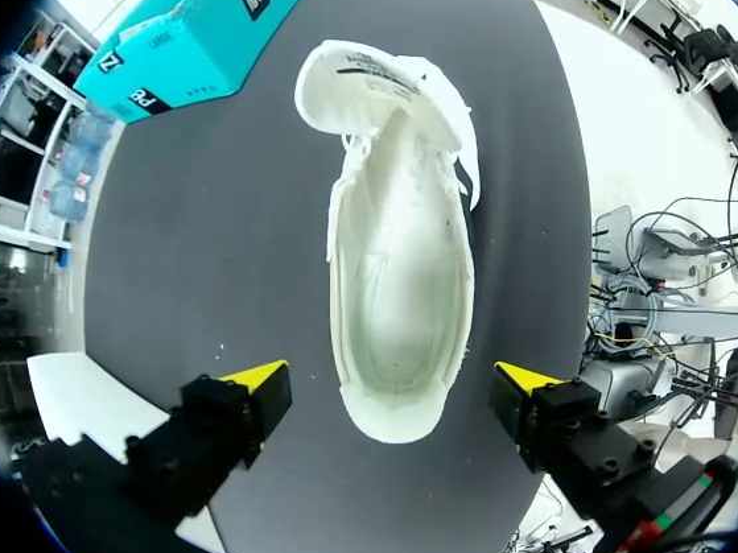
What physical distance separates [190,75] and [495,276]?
40.0 centimetres

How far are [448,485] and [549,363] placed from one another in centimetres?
15.5

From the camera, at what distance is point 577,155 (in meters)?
0.214

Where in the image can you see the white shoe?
(402, 263)

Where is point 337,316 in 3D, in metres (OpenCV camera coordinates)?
(-0.017, 0.022, 0.151)

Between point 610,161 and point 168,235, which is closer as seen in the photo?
point 168,235

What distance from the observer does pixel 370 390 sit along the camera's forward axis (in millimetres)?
140

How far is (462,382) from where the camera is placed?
0.216 metres

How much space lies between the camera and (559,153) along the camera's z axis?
21.6 centimetres

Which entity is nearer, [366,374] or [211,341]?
[366,374]

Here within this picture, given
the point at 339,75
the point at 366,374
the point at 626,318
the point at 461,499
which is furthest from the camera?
the point at 626,318

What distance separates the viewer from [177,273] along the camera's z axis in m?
0.254

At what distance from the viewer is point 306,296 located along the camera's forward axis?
0.770 feet

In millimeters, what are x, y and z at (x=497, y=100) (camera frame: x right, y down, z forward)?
(131, -185, 226)

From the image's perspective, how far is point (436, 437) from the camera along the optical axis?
21.5 centimetres

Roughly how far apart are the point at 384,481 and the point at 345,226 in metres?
0.239

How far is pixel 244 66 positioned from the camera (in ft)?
0.824

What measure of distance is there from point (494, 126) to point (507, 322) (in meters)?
0.190
